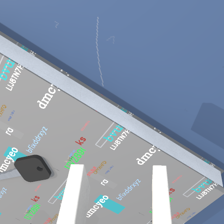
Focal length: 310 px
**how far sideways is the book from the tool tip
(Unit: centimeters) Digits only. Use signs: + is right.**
-4.1

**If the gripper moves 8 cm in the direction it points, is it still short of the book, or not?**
no

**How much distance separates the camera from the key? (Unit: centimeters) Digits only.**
19.7

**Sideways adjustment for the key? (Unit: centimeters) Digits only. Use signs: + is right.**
-6.4

